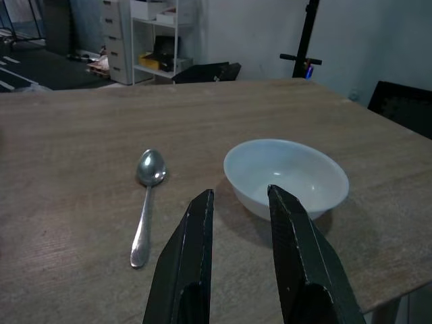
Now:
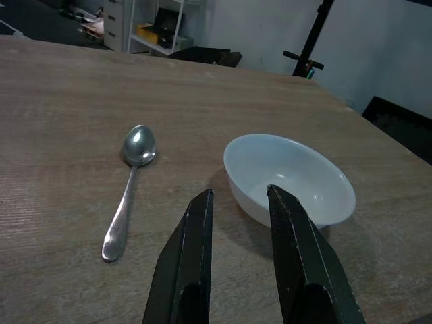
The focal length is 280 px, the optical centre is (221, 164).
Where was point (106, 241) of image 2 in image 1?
[132, 252]
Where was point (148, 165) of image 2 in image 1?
[161, 183]
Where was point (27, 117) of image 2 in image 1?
[54, 158]
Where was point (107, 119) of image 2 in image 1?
[121, 149]
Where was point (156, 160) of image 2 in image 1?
[167, 178]
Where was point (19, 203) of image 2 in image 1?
[59, 231]
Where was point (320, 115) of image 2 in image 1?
[319, 112]
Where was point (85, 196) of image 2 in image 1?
[110, 217]
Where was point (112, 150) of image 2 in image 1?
[128, 175]
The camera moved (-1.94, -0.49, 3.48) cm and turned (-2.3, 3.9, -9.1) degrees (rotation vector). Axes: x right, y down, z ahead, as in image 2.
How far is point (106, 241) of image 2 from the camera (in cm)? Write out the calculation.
In image 1: (132, 252)
Lens distortion: small
Without the rotation = (132, 252) rotated by (2.3, -3.9, 9.1) degrees = (99, 225)
Disparity in y = 225 - 241 = -16 px
Pixels from centre = 225 - 164 = 61 px
Depth = (focal length × move down - pixels from centre × move ahead) / disparity = (280 × (-0.49) - 61 × 3.48) / (-16) = (-137.2 - 212.28) / (-16) = -349.48 / (-16) = 21.8 cm
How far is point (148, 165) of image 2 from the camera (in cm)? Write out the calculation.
In image 1: (161, 183)
Lens distortion: small
Without the rotation = (161, 183) rotated by (2.3, -3.9, 9.1) degrees = (139, 161)
Disparity in x = 139 - 148 = -9 px, too small to triangulate
Estimated depth ≈ 30.7 cm
